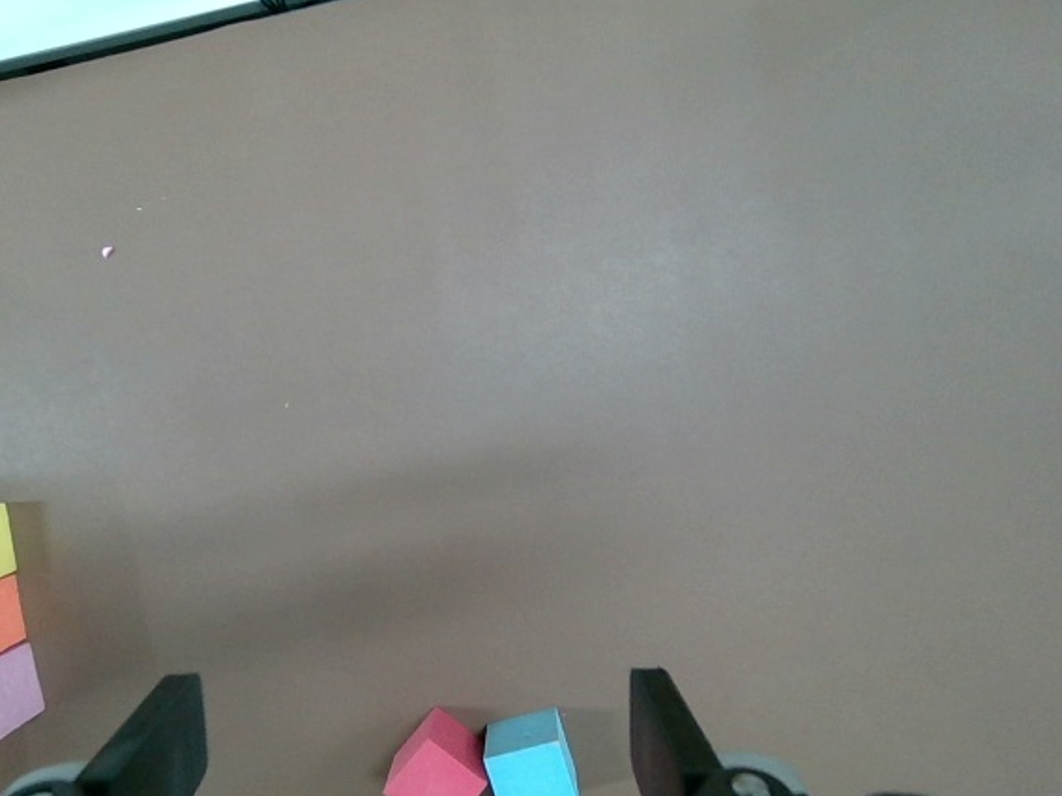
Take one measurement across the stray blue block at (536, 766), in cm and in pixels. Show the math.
Actual size ≈ 6.6 cm
Edges: (490, 778), (572, 757)
Apparent size = sqrt((572 - 490)^2 + (778 - 757)^2) = 85 px
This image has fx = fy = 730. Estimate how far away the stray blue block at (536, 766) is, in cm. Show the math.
Distance from the camera = focal length * actual size / apparent size = 730 * 6.6 / 85 = 56.7 cm
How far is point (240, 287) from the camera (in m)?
0.611
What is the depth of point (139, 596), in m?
0.633
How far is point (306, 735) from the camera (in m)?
0.629
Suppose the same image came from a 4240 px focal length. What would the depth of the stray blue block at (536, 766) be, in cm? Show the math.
Distance from the camera = focal length * actual size / apparent size = 4240 * 6.6 / 85 = 329.2 cm
